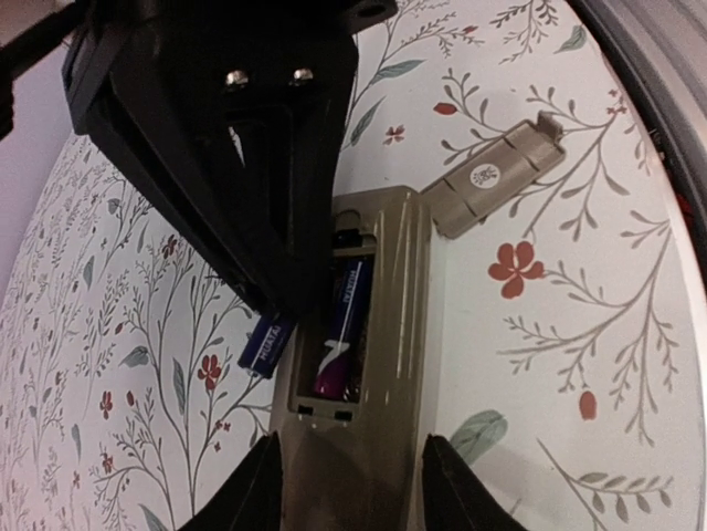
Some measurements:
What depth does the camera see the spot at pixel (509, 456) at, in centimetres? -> 9.3 centimetres from the camera.
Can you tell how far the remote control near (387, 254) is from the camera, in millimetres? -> 113 millimetres or so.
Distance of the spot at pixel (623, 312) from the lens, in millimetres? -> Close to 93 millimetres.
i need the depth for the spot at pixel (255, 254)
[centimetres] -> Depth: 8.9 centimetres.
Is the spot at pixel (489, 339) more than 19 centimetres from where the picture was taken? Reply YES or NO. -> NO
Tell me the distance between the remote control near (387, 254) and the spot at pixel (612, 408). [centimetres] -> About 8.3 centimetres, straight-line.
